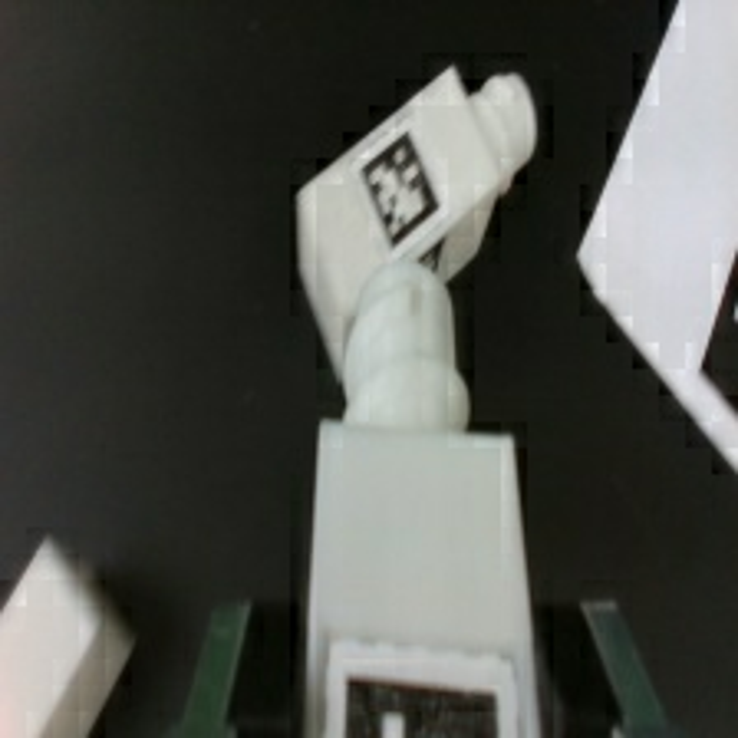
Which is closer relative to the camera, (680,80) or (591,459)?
(591,459)

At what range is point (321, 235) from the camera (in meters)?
0.164

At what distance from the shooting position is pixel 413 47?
22.0 centimetres

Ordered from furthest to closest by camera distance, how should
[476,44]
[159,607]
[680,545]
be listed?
[476,44] → [680,545] → [159,607]

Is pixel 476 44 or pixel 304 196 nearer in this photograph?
pixel 304 196

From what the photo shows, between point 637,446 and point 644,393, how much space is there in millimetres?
13

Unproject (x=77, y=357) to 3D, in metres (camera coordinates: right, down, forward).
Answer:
(-0.101, -0.001, 0.178)

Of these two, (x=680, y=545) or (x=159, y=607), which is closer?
(x=159, y=607)

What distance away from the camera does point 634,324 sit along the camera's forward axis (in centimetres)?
20.4

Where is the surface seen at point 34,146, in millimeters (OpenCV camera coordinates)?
(-125, -45, 192)

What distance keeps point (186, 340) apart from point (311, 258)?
0.049 metres

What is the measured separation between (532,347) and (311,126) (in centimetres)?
9.9

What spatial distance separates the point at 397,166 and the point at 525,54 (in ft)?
0.285

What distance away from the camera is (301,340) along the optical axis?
0.616ft

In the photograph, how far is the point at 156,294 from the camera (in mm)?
186

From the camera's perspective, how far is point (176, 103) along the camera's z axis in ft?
0.664

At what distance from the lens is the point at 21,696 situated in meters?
0.132

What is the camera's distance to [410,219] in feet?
0.557

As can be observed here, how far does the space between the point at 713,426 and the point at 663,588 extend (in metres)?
0.044

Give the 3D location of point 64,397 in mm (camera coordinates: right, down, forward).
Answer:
(-104, 6, 175)

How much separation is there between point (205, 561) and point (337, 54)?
124 mm

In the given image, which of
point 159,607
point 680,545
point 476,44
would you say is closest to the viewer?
point 159,607

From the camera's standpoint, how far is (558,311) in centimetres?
20.2
